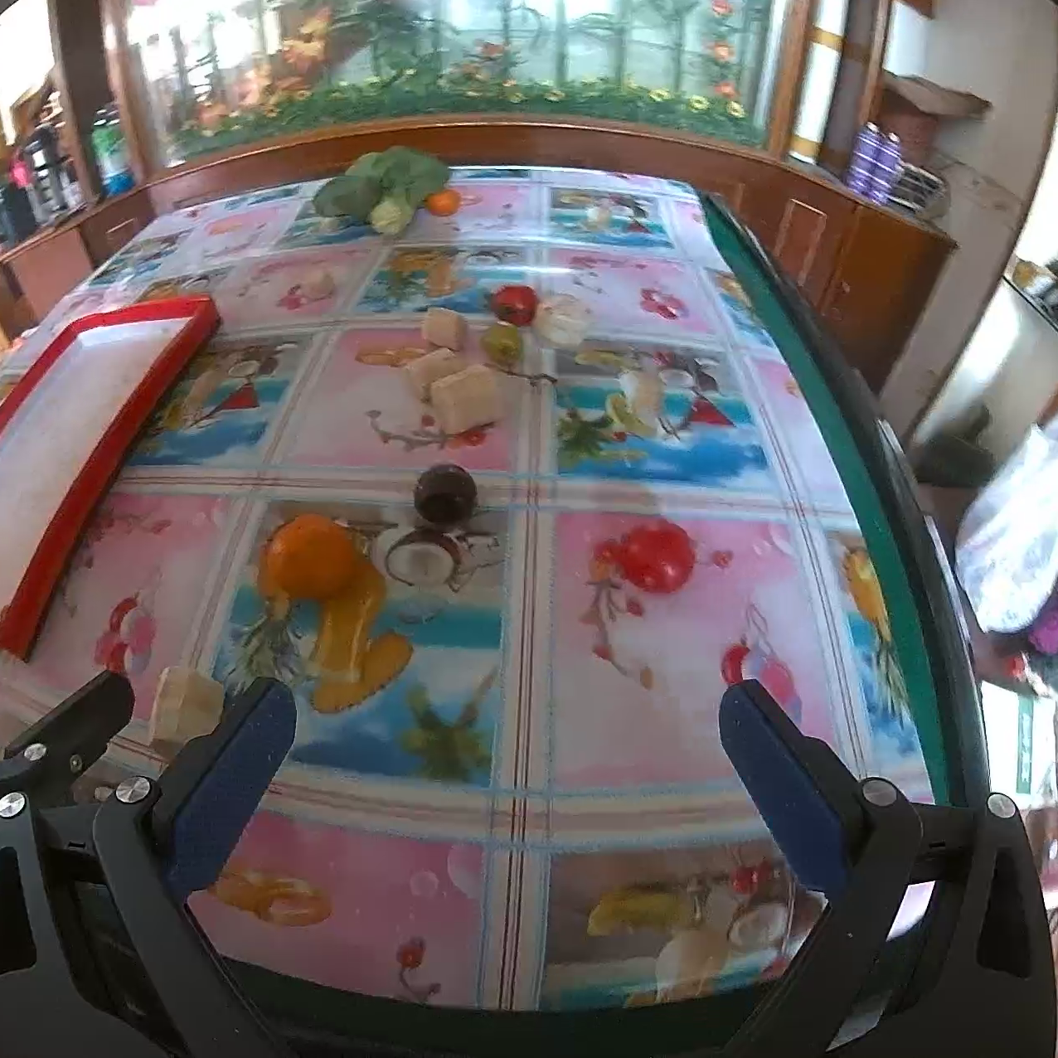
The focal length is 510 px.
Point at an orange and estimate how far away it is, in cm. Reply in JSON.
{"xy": [311, 558], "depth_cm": 19.2}
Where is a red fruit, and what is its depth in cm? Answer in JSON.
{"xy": [657, 554], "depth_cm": 21.2}
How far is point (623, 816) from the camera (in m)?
0.154
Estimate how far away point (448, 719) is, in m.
0.179
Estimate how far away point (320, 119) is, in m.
0.930
